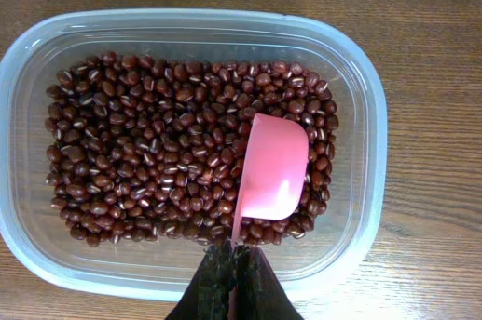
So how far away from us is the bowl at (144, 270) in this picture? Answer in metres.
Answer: 0.201 m or so.
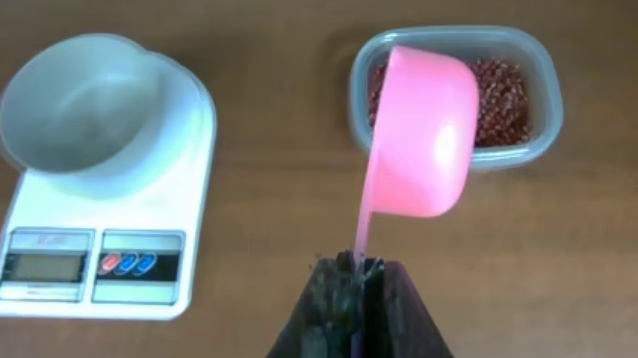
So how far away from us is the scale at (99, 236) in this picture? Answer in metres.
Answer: 0.388 m or so.
